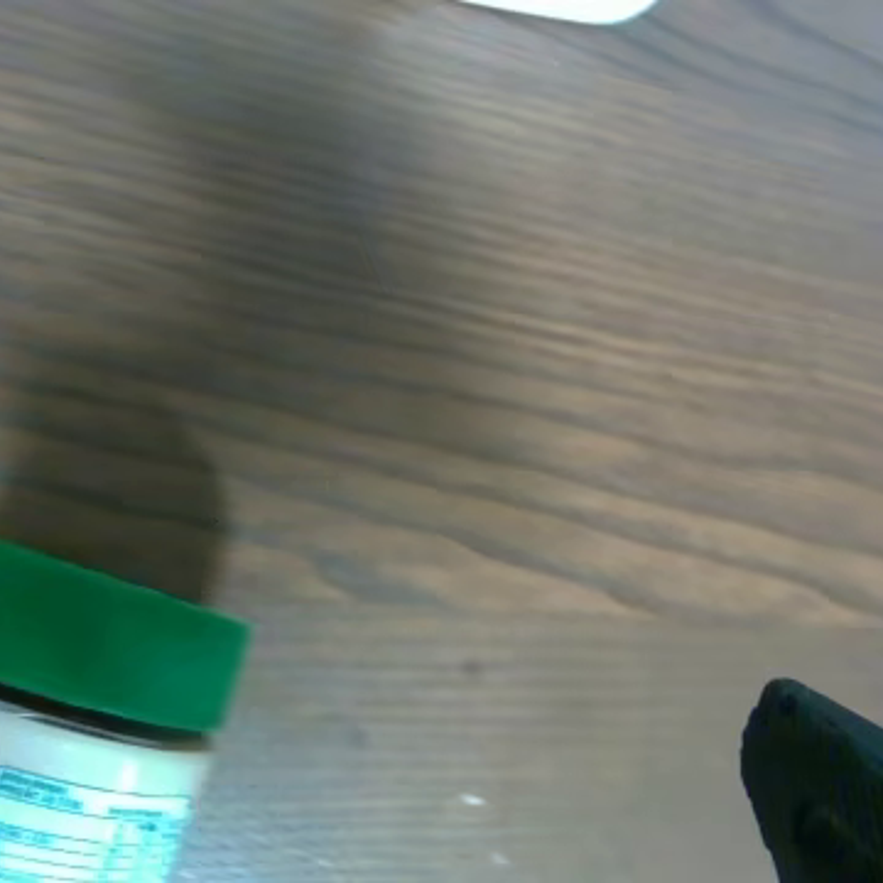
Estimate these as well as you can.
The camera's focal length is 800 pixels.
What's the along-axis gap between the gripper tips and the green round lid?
Approximately 4 cm
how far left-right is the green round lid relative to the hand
Left: 6 cm
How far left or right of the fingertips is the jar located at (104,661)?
Left: 4 cm
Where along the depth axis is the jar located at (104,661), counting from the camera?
Approximately 14 cm
